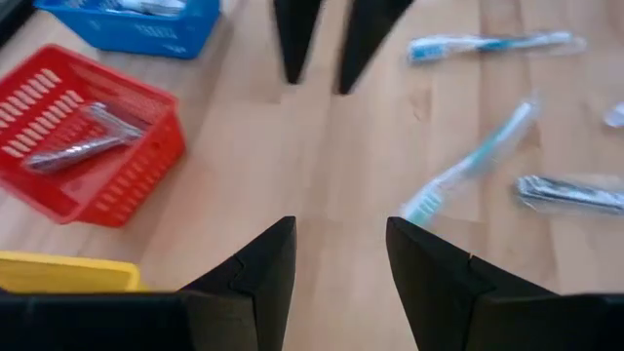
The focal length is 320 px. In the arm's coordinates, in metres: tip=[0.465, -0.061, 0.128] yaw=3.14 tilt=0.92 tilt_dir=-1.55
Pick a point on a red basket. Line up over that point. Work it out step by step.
Red basket: pixel (94, 193)
Where the gripper would land: (335, 306)
Offset right in the image ~ -0.157 m
Offset up in the image ~ 0.060 m
Image right, in the arm's axes = (cos(yaw), sin(yaw)) = (cos(3.14), sin(3.14)) = (-1.000, 0.002)
Image up, in the arm's axes = (-sin(yaw), cos(yaw)) = (-0.002, -1.000)
Move = offset right * image right + offset up * image up = -0.157 * (-1.000, 0.002) + 0.060 * (-0.002, -1.000) = (0.157, -0.060) m
Goal = tip + move = (0.465, -0.061) + (0.157, -0.060) = (0.622, -0.121) m
Length of the move = sqrt(0.157**2 + (-0.060)**2) = 0.168 m
Already lined up (within 0.02 m)? 0.168 >= 0.02, so no
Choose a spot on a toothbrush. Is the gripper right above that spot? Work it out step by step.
Toothbrush: pixel (430, 49)
Where the gripper would land: (335, 306)
Offset right in the image ~ 0.101 m
Offset up in the image ~ 0.231 m
Image right, in the arm's axes = (cos(yaw), sin(yaw)) = (cos(3.14), sin(3.14)) = (-1.000, 0.002)
Image up, in the arm's axes = (-sin(yaw), cos(yaw)) = (-0.002, -1.000)
Move = offset right * image right + offset up * image up = 0.101 * (-1.000, 0.002) + 0.231 * (-0.002, -1.000) = (-0.101, -0.231) m
Goal = tip + move = (0.465, -0.061) + (-0.101, -0.231) = (0.364, -0.292) m
Length of the move = sqrt((-0.101)**2 + (-0.231)**2) = 0.252 m
Lined up (within 0.02 m)? 0.252 >= 0.02, so no
